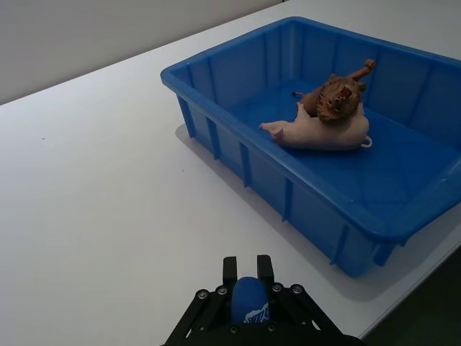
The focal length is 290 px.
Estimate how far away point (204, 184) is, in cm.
25.6
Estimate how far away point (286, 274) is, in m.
0.192
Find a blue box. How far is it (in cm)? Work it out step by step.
Position in the image: (415, 81)
Opposite edges: (259, 194), (393, 44)
Apparent size = √((393 − 259)² + (194 − 44)²) = 201 px
Real size ≈ 17.6 cm
Distance from the camera = focal length × real size ÷ apparent size = 290 × 17.6 ÷ 201 = 25.4 cm
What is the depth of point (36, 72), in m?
0.411
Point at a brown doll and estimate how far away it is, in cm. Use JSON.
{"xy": [335, 100], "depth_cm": 21.5}
